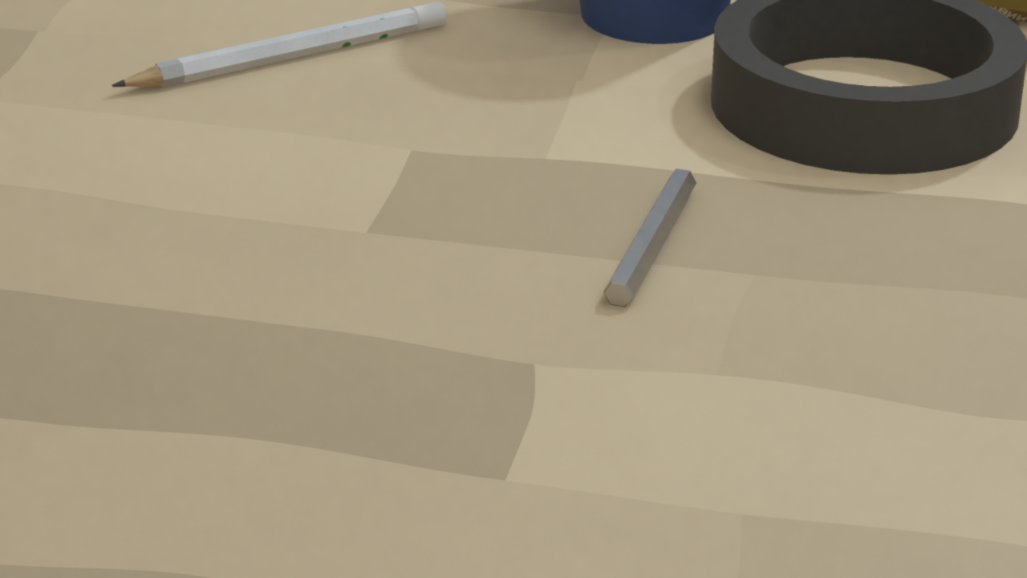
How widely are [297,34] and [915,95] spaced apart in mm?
207

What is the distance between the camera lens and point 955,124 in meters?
0.674

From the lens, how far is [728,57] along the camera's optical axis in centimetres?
69.4

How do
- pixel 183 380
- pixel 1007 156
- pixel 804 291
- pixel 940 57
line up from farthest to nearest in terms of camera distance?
pixel 940 57
pixel 1007 156
pixel 804 291
pixel 183 380

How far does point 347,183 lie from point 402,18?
0.110m

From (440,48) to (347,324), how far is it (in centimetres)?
18.3

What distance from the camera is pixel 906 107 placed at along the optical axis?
667mm

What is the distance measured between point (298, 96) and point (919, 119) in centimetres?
19.6

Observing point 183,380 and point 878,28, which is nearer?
point 183,380

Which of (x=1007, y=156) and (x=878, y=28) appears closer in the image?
(x=1007, y=156)

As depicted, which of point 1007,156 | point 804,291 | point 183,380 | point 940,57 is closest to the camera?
point 183,380

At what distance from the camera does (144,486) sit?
1.749 feet

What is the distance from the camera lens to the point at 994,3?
776mm

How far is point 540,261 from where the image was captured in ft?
2.065

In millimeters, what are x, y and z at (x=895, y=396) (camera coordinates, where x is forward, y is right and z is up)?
(569, 96, -27)

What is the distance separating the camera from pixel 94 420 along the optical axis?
55.8 cm

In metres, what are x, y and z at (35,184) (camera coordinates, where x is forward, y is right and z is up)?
(0.668, -0.141, 0.031)

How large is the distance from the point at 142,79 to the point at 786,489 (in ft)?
0.936

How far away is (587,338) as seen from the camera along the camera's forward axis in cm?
59.3

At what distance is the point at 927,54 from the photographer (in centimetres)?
74.3

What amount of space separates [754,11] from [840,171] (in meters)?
0.073

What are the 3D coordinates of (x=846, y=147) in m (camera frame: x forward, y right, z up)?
(0.675, 0.099, 0.042)
